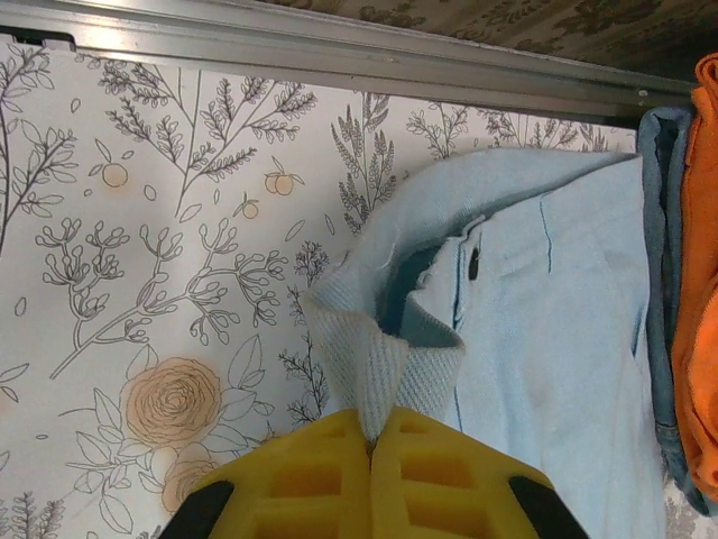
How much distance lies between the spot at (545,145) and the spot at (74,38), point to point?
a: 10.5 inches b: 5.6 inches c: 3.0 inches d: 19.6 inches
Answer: a
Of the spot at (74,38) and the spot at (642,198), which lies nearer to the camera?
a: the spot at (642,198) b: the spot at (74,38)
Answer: b
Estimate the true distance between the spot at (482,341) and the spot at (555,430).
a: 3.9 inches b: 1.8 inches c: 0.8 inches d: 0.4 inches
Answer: a
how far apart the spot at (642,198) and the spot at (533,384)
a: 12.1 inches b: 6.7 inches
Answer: b
